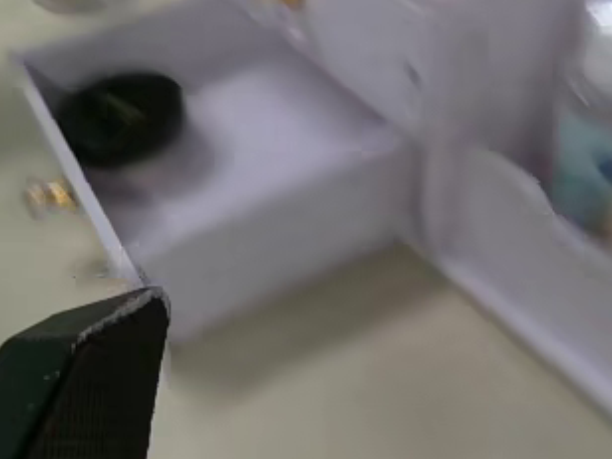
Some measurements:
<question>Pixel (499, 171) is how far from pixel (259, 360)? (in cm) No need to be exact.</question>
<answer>11 cm</answer>
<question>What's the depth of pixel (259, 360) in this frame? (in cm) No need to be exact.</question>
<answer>28 cm</answer>
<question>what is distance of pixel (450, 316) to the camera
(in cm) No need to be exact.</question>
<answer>29 cm</answer>
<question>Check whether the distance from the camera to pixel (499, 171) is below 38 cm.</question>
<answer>Yes</answer>
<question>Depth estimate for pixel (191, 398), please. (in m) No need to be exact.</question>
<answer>0.27 m</answer>
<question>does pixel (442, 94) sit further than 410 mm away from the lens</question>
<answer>No</answer>
